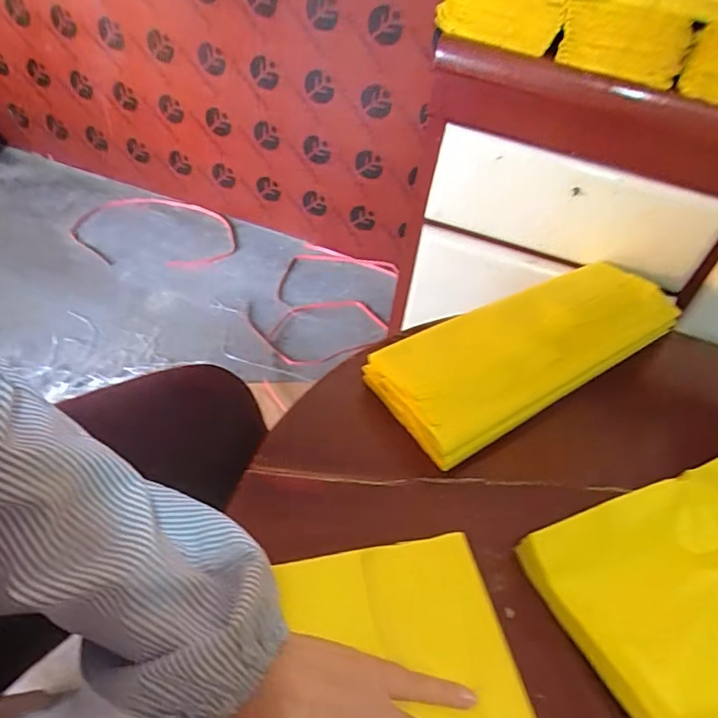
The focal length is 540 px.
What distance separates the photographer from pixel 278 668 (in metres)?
0.315

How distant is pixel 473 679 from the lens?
1.173 feet

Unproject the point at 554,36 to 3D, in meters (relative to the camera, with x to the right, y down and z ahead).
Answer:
(0.199, -0.329, 0.548)

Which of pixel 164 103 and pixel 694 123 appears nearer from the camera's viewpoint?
pixel 694 123

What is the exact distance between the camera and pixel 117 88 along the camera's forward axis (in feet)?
4.658

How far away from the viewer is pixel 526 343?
51.2cm

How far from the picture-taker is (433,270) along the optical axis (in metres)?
0.756

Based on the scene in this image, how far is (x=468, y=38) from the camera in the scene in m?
0.572

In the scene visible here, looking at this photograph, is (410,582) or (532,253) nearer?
(410,582)

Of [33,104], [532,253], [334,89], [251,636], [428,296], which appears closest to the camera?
[251,636]

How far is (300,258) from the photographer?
4.930 feet

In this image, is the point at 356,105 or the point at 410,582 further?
the point at 356,105

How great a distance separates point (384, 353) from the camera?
0.494m

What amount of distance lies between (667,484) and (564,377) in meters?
0.131

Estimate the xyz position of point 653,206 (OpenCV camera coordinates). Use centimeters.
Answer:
(33.5, -17.3, 61.3)

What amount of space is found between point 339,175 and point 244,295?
39.2cm

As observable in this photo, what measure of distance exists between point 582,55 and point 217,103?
3.383 feet

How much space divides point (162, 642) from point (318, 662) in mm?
101

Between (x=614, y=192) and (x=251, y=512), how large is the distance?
0.529m

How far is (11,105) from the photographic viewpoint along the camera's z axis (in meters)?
1.555

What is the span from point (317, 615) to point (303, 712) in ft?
0.245

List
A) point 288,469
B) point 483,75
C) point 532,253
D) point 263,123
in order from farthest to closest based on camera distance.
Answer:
1. point 263,123
2. point 532,253
3. point 483,75
4. point 288,469

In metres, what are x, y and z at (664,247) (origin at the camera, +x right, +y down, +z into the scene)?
(0.362, -0.132, 0.637)
